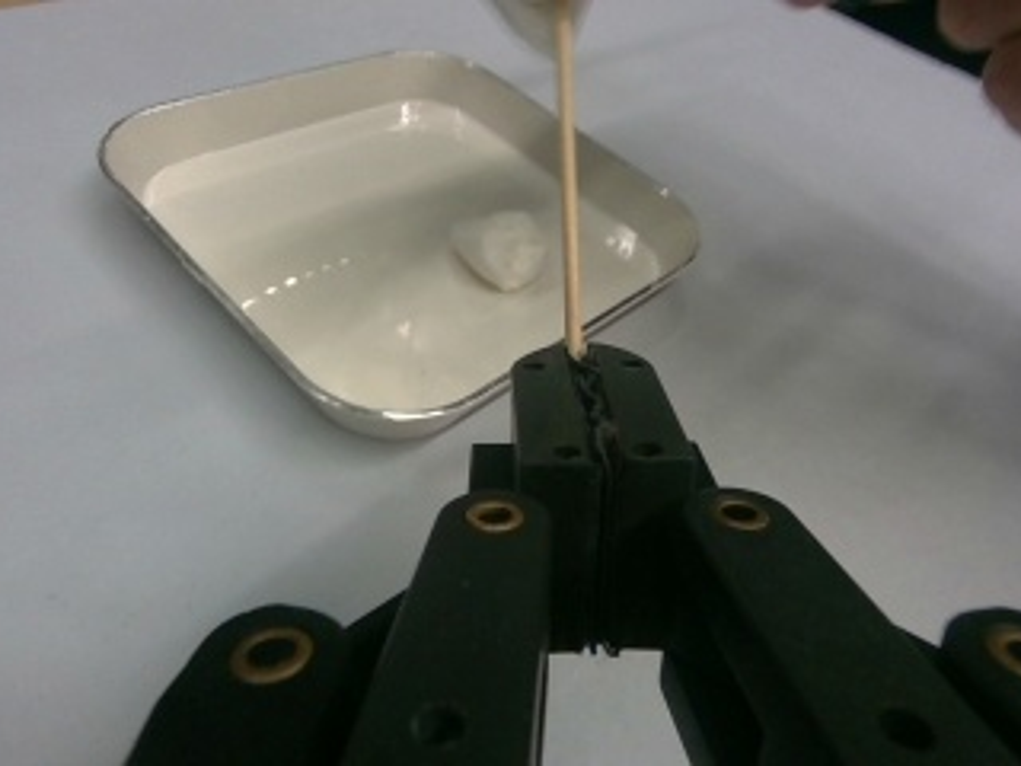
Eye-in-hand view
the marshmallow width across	0.028 m
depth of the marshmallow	0.225 m
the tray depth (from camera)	0.231 m
